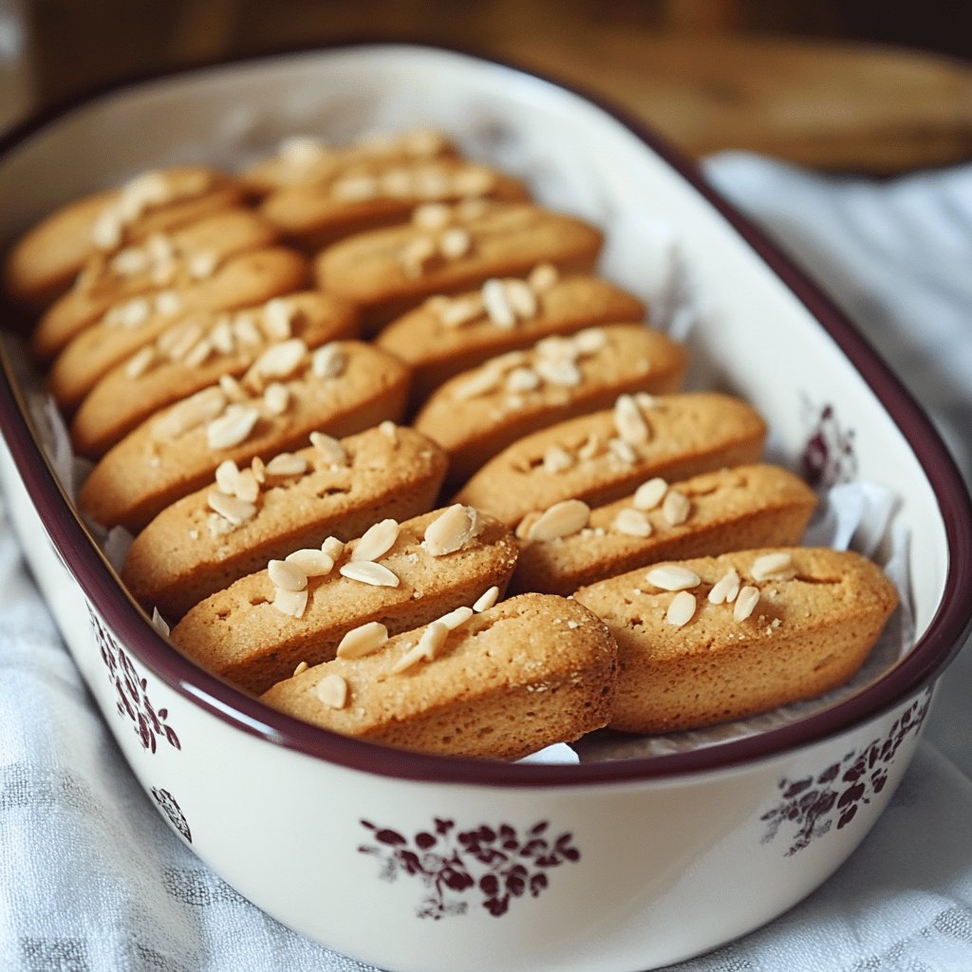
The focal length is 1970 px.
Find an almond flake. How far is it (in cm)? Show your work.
Pixel: (368, 573)
Edges: (338, 568), (398, 580)
Size in the image = sqrt((398 - 338)**2 + (580 - 568)**2) = 61 px
Real size ~ 1.4 cm
Distance from the camera = focal length * real size / size in the image = 1970 * 1.4 / 61 = 45.2 cm
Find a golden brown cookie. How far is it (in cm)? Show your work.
Pixel: (469, 684)
Edges: (271, 704), (614, 663)
Size in the image = sqrt((614 - 271)**2 + (704 - 663)**2) = 345 px
Real size ~ 7.6 cm
Distance from the camera = focal length * real size / size in the image = 1970 * 7.6 / 345 = 43.4 cm
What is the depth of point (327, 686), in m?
0.426
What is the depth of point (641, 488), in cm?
50.0
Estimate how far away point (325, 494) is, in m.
0.483
